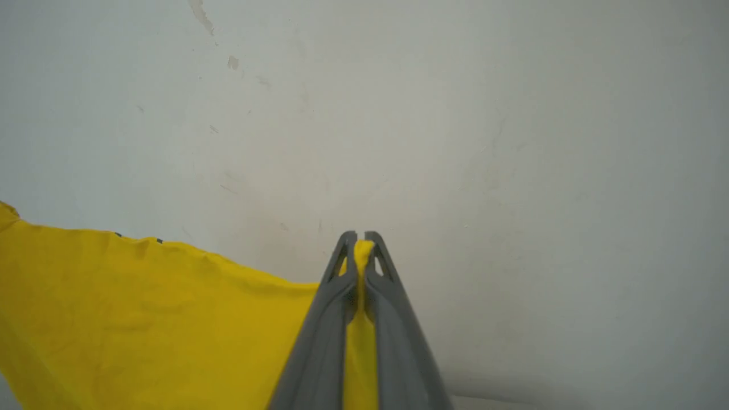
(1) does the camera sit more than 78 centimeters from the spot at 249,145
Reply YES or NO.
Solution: NO
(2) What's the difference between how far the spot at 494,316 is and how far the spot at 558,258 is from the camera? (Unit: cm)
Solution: 7.3
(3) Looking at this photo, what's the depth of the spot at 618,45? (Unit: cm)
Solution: 28.6
